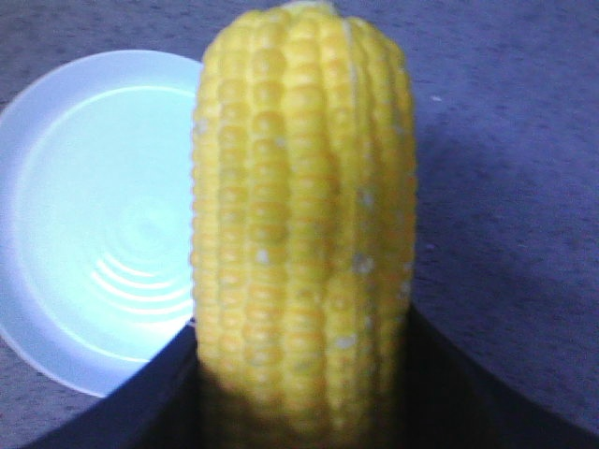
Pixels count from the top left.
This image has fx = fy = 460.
**Along the viewing direction, how far away is pixel (184, 302) (m)? A rough figure will do. Leave out the unit.**
0.25

**How far off is pixel (550, 18) from whoever took this picture (m)? A rough figure will do. Leave out the unit.**
0.27

**distance from pixel (33, 380) to pixel (297, 331) (m)? A rough figure will do. Leave out the unit.**
0.24

**depth from camera for pixel (33, 380)
Measure in m. A rough figure will do. Leave out the unit.**
0.26

**quick q: pixel (277, 211) under 0.038 metres from the cam? Answer yes or no.**
No

**I need to know: is pixel (30, 29) over 0.2 metres from the camera? Answer yes or no.**
Yes

**closer one? pixel (592, 53) / pixel (297, 331)**
pixel (297, 331)

**What's the as-the-crow-flies distance from pixel (592, 53) to pixel (184, 302) (m)? A rough figure will do. Leave out the unit.**
0.27

